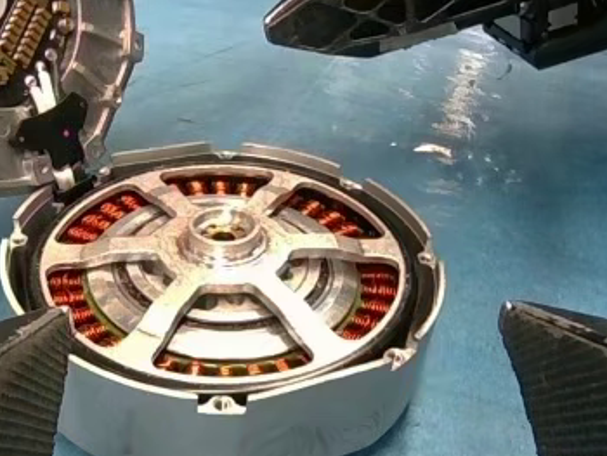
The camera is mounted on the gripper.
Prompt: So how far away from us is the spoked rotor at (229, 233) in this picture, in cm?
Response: about 14.6 cm

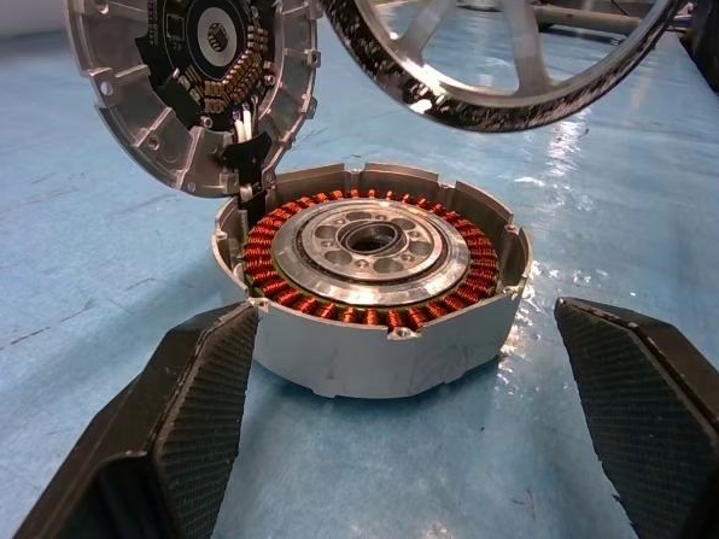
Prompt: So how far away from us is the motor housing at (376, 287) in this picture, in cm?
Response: about 12.4 cm

